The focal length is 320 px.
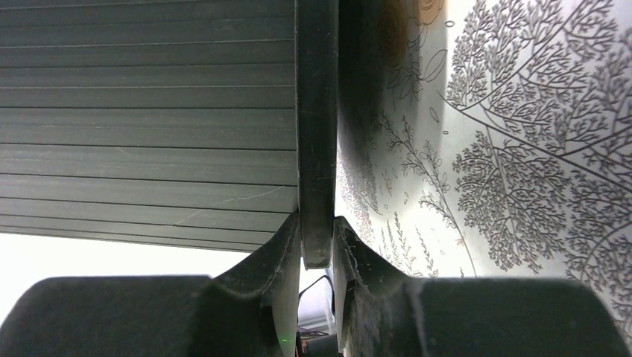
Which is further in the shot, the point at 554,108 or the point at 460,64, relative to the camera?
the point at 460,64

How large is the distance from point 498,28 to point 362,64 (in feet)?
0.439

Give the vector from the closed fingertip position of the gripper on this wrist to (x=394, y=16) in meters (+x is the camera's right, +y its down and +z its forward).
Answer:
(0.039, -0.103, 0.013)

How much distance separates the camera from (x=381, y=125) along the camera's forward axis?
0.687 ft

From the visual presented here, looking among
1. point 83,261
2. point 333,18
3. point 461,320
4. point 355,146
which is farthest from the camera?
point 83,261

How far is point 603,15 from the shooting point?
68mm

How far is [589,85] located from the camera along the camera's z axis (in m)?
0.074

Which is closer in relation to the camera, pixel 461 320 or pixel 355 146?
pixel 461 320

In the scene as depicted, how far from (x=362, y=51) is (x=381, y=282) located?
7.30 inches

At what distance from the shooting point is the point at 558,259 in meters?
0.090

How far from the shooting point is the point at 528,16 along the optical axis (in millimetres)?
86

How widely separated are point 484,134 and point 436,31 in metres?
0.049

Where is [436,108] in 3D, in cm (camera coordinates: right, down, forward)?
(5.1, -3.2, 14.0)

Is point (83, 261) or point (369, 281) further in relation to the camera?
point (83, 261)

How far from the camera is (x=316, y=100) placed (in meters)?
0.110

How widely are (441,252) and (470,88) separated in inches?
3.17

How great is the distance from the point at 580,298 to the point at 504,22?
0.091m

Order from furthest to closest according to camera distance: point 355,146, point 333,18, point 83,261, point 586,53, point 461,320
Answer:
point 83,261 > point 355,146 > point 333,18 > point 586,53 > point 461,320

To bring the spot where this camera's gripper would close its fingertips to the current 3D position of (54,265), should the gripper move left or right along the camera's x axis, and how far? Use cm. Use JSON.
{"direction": "left", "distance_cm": 51.6}

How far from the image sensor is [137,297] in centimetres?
3.3

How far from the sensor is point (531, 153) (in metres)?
0.093

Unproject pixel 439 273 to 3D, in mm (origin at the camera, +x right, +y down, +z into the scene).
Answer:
(61, 46, 163)

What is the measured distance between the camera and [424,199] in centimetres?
16.6

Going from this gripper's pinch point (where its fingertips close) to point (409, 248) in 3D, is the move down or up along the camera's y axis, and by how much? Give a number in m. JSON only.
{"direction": "down", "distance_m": 0.022}

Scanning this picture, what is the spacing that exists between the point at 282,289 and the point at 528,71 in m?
0.089

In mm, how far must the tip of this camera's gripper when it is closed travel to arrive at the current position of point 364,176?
124

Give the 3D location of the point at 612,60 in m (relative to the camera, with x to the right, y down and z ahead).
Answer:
(0.063, -0.026, 0.068)
